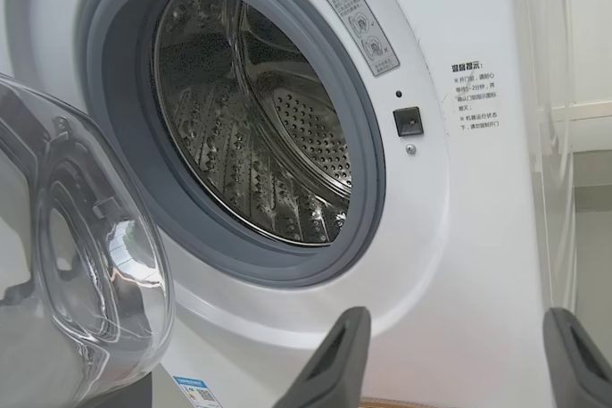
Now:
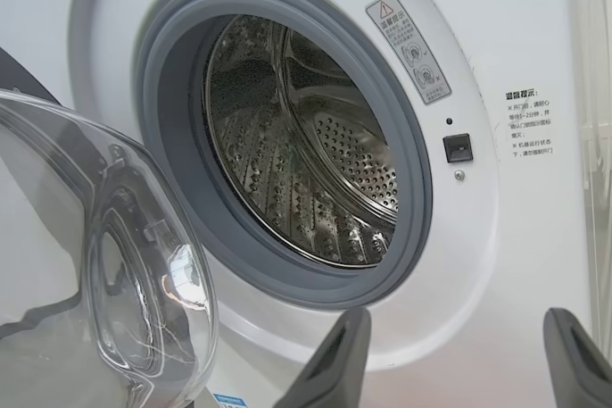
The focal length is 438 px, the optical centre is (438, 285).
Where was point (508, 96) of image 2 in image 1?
[454, 69]
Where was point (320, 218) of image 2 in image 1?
[281, 197]
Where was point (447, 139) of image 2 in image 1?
[397, 113]
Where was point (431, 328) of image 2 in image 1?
[389, 304]
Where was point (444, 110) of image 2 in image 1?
[393, 82]
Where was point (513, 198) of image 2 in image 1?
[463, 172]
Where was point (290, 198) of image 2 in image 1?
[249, 177]
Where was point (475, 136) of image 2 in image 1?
[424, 109]
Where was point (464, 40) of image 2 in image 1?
[409, 11]
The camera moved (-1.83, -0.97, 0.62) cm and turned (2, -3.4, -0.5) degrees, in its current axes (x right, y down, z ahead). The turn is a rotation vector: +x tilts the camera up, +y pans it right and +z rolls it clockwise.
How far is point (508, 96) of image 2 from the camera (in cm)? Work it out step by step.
Match in image 1: (454, 69)
Lens distortion: small
Without the rotation = (454, 69) rotated by (-2, 3.4, 0.5) degrees = (481, 87)
Shift in x = 481 − 508 = -27 px
Pixels from centre = 481 − 438 = 43 px
Depth = (focal length × move right − pixels from centre × move ahead) / shift = (438 × (-1.83) − 43 × 0.62) / (-27) = (-801.54 − 26.66) / (-27) = -828.2 / (-27) = 30.7 cm
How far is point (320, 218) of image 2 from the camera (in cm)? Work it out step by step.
Match in image 1: (281, 197)
Lens distortion: small
Without the rotation = (281, 197) rotated by (-2, 3.4, 0.5) degrees = (311, 213)
Shift in x = 311 − 320 = -9 px, too small to triangulate
Estimated depth ≈ 79.7 cm
